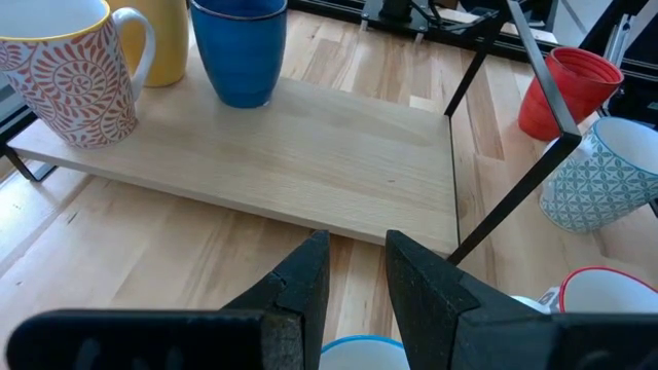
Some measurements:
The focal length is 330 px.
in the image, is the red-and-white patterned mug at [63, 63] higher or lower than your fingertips higher
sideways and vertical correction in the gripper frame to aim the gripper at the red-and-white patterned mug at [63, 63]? 0.20 meters left / 0.06 meters up
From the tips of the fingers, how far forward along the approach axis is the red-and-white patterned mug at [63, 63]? roughly 0.15 meters
